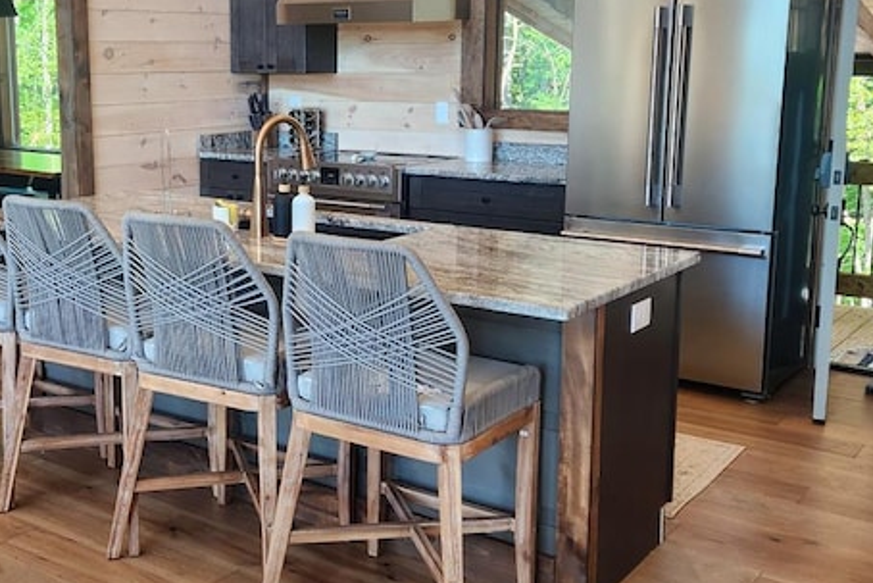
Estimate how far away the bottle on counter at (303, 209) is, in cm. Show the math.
Endpoints: (303, 185), (303, 233)
Physical size ≈ 14.7 cm
Size in pixels = 233 − 185 = 48 px
Focal length ≈ 1080 px
Depth = focal length × physical size ÷ size in pixels = 1080 × 14.7 ÷ 48 = 330.8 cm
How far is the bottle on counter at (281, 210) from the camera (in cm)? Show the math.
Endpoints: (284, 181), (280, 237)
Physical size ≈ 17.5 cm
Size in pixels = √((284 − 280)² + (237 − 181)²) = 56 px
Depth = focal length × physical size ÷ size in pixels = 1080 × 17.5 ÷ 56 = 337.5 cm
